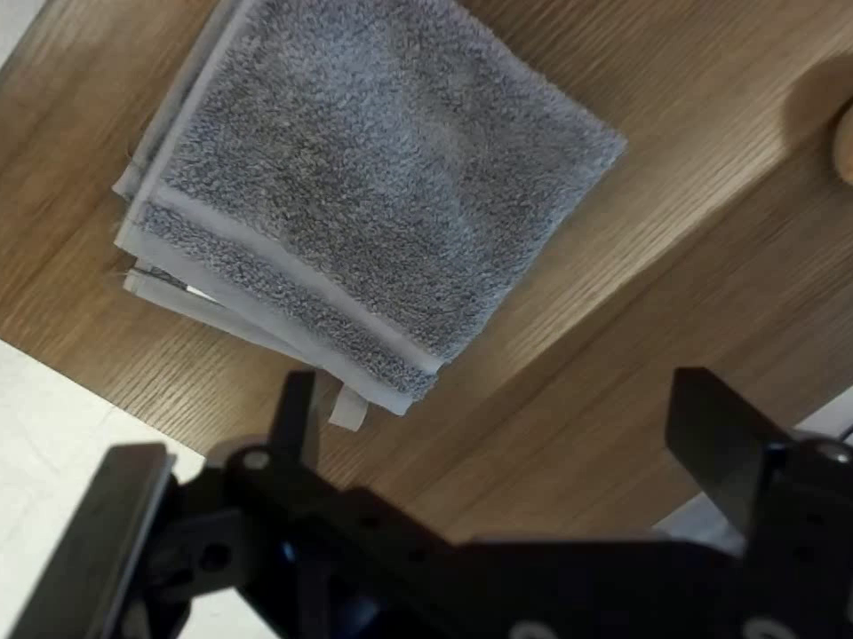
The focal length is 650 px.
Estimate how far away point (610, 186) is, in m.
0.32
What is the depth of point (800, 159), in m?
0.33
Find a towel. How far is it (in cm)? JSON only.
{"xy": [388, 177], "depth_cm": 30.8}
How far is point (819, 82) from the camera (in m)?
0.31
